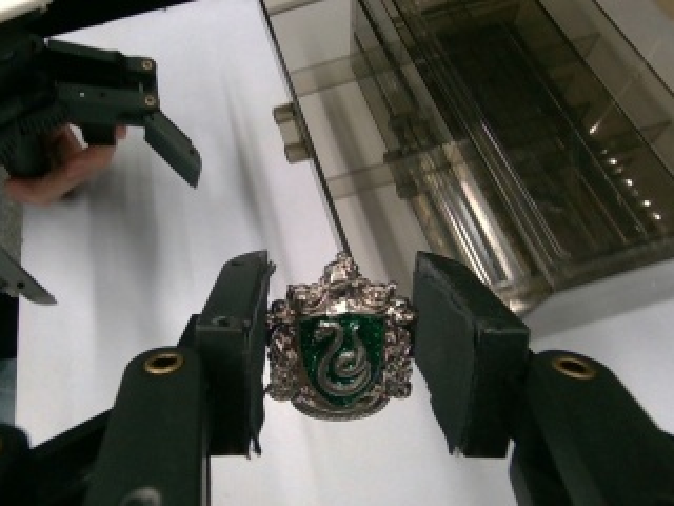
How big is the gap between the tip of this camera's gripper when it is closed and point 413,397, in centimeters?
16.9

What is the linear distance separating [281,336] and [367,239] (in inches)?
8.46

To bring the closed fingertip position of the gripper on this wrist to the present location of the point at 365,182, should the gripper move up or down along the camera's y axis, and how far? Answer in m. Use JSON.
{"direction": "up", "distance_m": 0.055}

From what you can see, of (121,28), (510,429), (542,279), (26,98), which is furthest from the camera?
(121,28)

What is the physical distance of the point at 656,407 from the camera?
0.834ft

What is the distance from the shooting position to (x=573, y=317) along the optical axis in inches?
10.08

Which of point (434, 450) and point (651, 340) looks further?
point (651, 340)

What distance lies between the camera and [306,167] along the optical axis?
324 mm

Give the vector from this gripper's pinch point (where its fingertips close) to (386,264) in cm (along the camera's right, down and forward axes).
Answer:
(3.2, 0.1, 18.0)

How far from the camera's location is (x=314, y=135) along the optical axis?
13.29 inches

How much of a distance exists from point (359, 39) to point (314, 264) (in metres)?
0.16

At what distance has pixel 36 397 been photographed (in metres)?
0.26

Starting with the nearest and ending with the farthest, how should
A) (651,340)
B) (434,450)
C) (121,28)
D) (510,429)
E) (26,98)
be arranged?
(510,429) < (26,98) < (434,450) < (651,340) < (121,28)

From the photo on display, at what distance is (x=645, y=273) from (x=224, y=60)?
0.33 metres

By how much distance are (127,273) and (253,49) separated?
21.1 centimetres

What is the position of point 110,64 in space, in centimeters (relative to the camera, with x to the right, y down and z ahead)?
(-11.8, -9.9, 22.9)

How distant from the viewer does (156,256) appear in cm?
29.9

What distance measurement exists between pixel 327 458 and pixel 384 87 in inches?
8.71

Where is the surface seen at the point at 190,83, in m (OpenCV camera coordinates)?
(-0.118, -0.137, 0.360)

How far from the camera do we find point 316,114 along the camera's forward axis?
34.6cm

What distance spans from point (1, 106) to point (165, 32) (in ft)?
0.71

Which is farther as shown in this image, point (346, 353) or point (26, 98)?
point (26, 98)

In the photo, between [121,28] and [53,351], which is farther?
[121,28]

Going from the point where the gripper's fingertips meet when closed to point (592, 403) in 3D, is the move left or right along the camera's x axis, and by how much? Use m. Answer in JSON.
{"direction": "right", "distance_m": 0.035}

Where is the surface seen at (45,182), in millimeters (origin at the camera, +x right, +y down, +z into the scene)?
(-181, -44, 267)

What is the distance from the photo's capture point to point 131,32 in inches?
15.10

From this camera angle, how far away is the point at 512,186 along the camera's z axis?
19.3 centimetres
